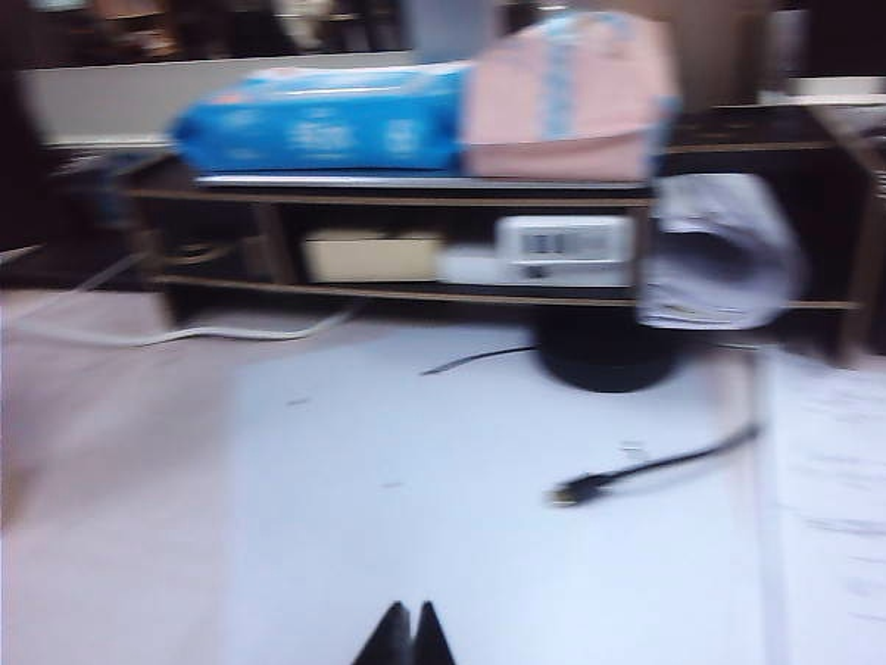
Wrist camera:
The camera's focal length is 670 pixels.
Operator: Along the approach axis only, how far from the fingertips to the pink pack seen at column 570, row 99? Use mm.
Robot: 335
Operator: The handwritten page seen at column 855, row 445: still ahead of the fingertips after they advance 140 millimeters in the direction they face? Write 1 for yes and 0 for no.
Robot: 1
Operator: Relative to where the hand is now, is the handwritten page seen at column 855, row 445 left or right?
Robot: right
Operator: Teleop check: in the wrist view, should I jog up or down to line up with the pink pack seen at column 570, row 99, and how far? Use mm. Use signs: + is down.
Robot: -5
Operator: need to line the fingers up with the pink pack seen at column 570, row 99, which way, left or right?
Robot: right
